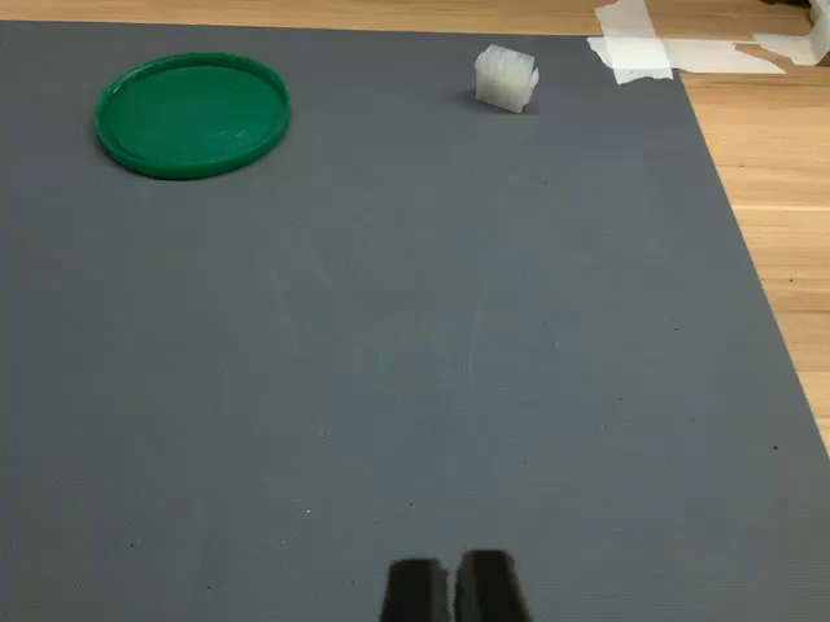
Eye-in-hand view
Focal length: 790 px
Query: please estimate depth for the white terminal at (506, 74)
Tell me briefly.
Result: The distance from the camera to the white terminal at (506, 74) is 0.377 m.
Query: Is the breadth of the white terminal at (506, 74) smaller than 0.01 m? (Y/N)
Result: N
